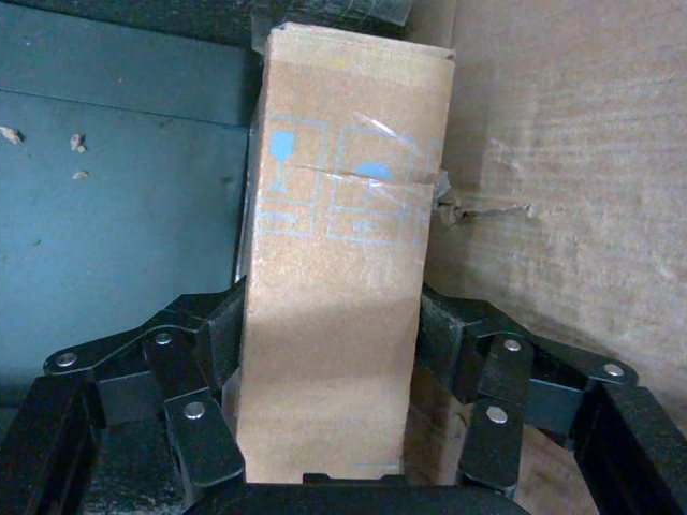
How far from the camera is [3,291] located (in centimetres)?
26.2

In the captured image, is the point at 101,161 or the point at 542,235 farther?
the point at 101,161

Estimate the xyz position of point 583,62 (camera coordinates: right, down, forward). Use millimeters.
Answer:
(67, -55, 138)

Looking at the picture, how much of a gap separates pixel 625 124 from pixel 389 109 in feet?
0.200

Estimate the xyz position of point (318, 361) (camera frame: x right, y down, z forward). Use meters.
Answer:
(-0.008, 0.031, 0.139)

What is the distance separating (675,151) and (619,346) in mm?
49

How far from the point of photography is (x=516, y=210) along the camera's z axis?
0.154 m

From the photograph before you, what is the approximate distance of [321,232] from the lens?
0.447 ft

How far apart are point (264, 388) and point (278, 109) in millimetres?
80

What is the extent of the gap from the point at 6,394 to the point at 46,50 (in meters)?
0.206

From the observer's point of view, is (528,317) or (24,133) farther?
(24,133)

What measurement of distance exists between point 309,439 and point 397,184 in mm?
81

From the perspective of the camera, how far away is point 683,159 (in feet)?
0.377

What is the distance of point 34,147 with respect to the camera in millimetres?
254

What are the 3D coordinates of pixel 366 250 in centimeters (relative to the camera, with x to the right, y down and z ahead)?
(0.6, -0.2, 14.0)

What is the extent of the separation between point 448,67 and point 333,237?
0.061m

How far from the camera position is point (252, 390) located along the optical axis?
5.33 inches

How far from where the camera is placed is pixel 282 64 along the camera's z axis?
130 mm

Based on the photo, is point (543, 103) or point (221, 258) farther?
point (221, 258)

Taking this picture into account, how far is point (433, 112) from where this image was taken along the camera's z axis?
14.2 centimetres

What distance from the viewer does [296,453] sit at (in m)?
0.140
